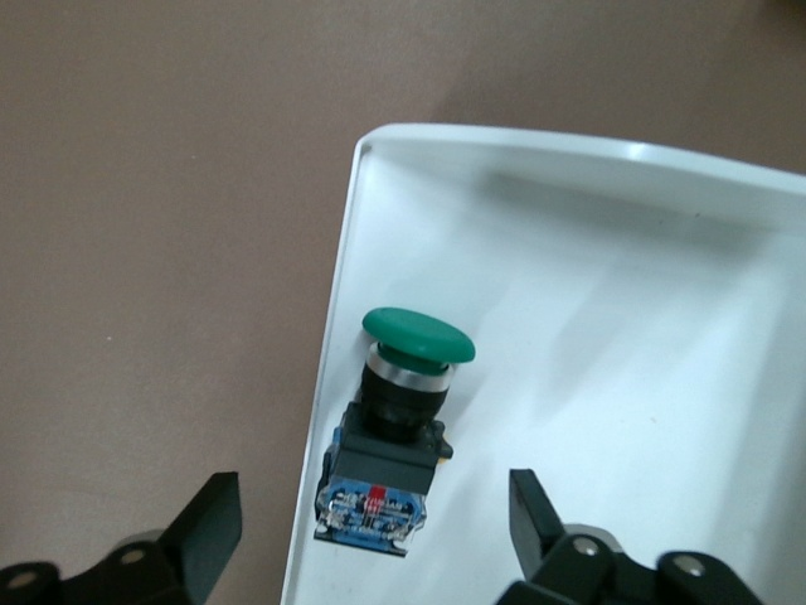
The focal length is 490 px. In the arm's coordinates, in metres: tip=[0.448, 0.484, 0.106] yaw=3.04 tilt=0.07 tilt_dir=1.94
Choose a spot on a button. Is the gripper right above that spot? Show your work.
Button: at (387, 427)
Going straight down, the gripper lands at: (373, 482)
Offset right in the picture ≈ 0.005 m
Offset up in the picture ≈ 0.020 m
Picture right, in the arm's axes = (cos(yaw), sin(yaw)) = (cos(3.04), sin(3.04)) = (-0.995, 0.101)
Picture up, in the arm's axes = (-sin(yaw), cos(yaw)) = (-0.101, -0.995)
Move = offset right × picture right + offset up × picture up = 0.005 × (-0.995, 0.101) + 0.020 × (-0.101, -0.995) = (-0.007, -0.019) m
Goal = tip + move = (0.448, 0.484) + (-0.007, -0.019) = (0.441, 0.465) m
Distance to move = √((-0.007)² + (-0.019)²) = 0.02025 m
Lined up (within 0.02 m)? 0.02025 ≥ 0.02, so no
